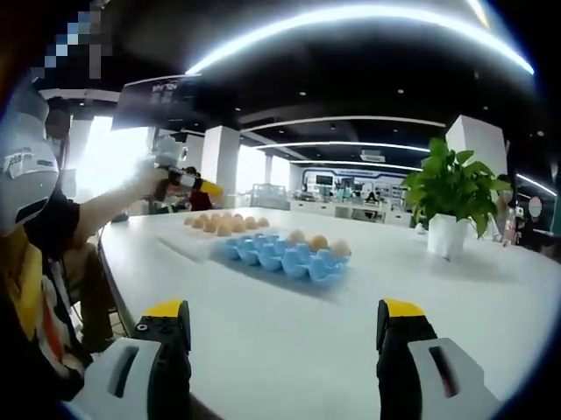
[INFO] farther from viewpoint pixel (311,258) vs pixel (188,189): Pixel (188,189).
[INFO] pixel (357,170) distance from viewpoint: 538.5 centimeters.
[INFO] pixel (188,189)–pixel (356,137) distance: 497.0 centimeters.
[INFO] larger camera distance pixel (406,258) or pixel (364,344): Pixel (406,258).
[INFO] point-to-point distance pixel (357,170)–pixel (372,186): 70.3 centimeters.
